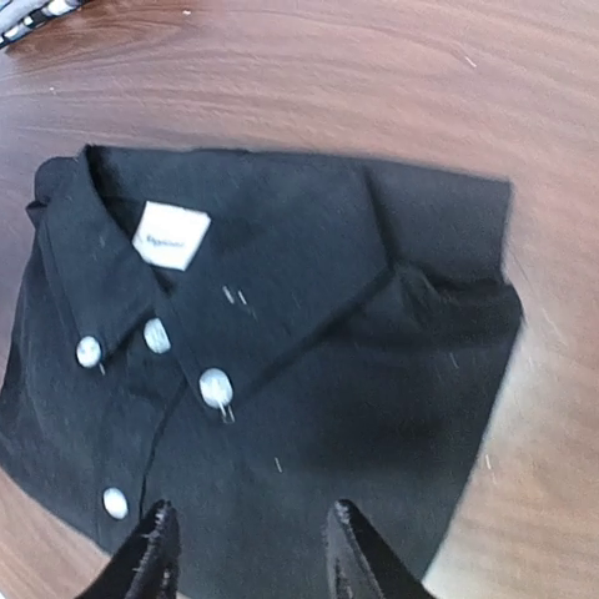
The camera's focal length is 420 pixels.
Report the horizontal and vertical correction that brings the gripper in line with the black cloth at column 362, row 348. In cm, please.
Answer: 4.1cm to the right, 0.9cm up
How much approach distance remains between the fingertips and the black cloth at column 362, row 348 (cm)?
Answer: 6.8cm
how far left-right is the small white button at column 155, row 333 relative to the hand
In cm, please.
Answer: 4.0cm to the left
